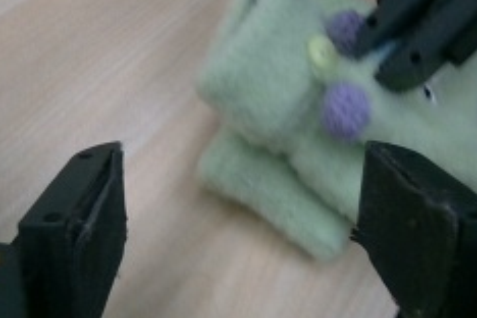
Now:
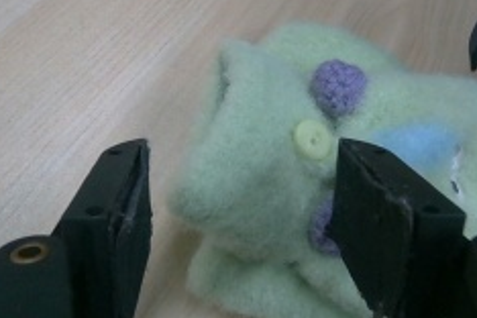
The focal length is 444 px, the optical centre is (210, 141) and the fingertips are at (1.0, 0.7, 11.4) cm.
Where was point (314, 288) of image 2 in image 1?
[302, 178]
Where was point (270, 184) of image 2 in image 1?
[283, 81]
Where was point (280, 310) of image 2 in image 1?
[271, 197]
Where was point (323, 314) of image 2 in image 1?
[307, 204]
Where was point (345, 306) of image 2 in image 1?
[326, 199]
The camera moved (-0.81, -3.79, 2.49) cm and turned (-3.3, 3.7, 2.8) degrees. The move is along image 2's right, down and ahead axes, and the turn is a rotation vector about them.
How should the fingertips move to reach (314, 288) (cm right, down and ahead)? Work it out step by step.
Same point in image 1: (302, 178)
Lens distortion: small
Without the rotation = (302, 178) rotated by (3.3, -3.7, -2.8) degrees = (273, 148)
Shift in y = 148 − 288 = -140 px
Pixels from centre = 148 − 141 = 7 px
Depth = (focal length × move down − pixels from centre × move ahead) / shift = (444 × (-3.79) − 7 × 2.49) / (-140) = (-1682.76 − 17.43) / (-140) = -1700.19 / (-140) = 12.1 cm
Right of the camera = (x − centre x) × depth / focal length = (314 − 210) × 12.1 / 444 = 2.8 cm
Down from the camera = (y − centre y) × depth / focal length = (288 − 141) × 12.1 / 444 = 4.0 cm
From the fingertips = (right, down, depth) − fingertips = (2.8, 4.0, 12.1) − (1.0, 0.7, 11.4) = (1.8, 3.3, 0.7) cm
Between the fingers? no
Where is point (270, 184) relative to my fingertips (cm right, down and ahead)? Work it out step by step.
Same point in image 1: (283, 81)
Lens distortion: small
Without the rotation = (283, 81) rotated by (3.3, -3.7, -2.8) degrees = (251, 53)
Shift in y = 53 − 184 = -131 px
Pixels from centre = 53 − 141 = -88 px
Depth = (focal length × move down − pixels from centre × move ahead) / shift = (444 × (-3.79) − (-88) × 2.49) / (-131) = (-1682.76 − (-219.12)) / (-131) = -1463.64 / (-131) = 11.2 cm
Right of the camera = (x − centre x) × depth / focal length = (270 − 210) × 11.2 / 444 = 1.5 cm
Down from the camera = (y − centre y) × depth / focal length = (184 − 141) × 11.2 / 444 = 1.1 cm
From the fingertips = (right, down, depth) − fingertips = (1.5, 1.1, 11.2) − (1.0, 0.7, 11.4) = (0.5, 0.4, -0.2) cm
Between the fingers? yes
